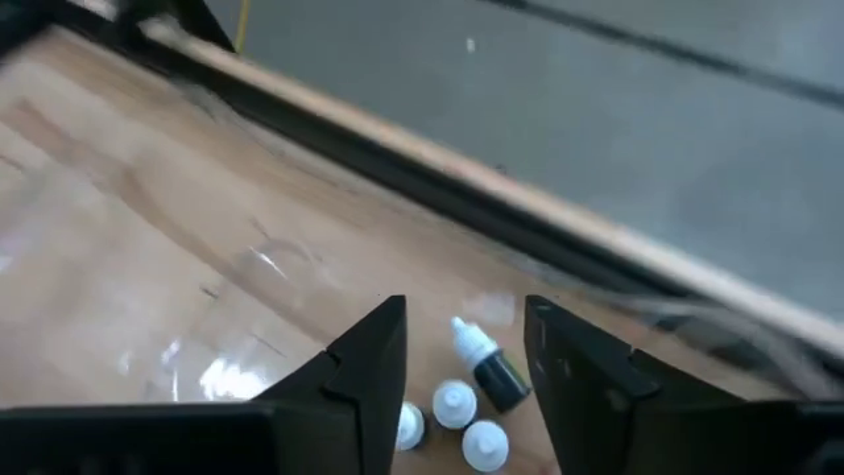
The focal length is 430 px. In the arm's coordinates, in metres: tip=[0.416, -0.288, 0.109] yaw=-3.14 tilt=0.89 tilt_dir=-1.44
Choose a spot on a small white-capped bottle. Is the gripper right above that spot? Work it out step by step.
Small white-capped bottle: at (484, 441)
Going straight down, the gripper lands at: (486, 385)
Offset right in the picture ~ -0.002 m
Offset up in the picture ~ -0.025 m
Picture right, in the arm's axes = (cos(yaw), sin(yaw)) = (cos(-3.14), sin(-3.14)) = (-1.000, -0.002)
Picture up, in the arm's axes = (-sin(yaw), cos(yaw)) = (0.002, -1.000)
Move = offset right * picture right + offset up * picture up = -0.002 * (-1.000, -0.002) + (-0.025) * (0.002, -1.000) = (0.002, 0.025) m
Target = tip + move = (0.416, -0.288) + (0.002, 0.025) = (0.418, -0.263) m
Length of the move = sqrt(0.002**2 + 0.025**2) = 0.025 m
Lined up (within 0.02 m)? 0.025 >= 0.02, so no
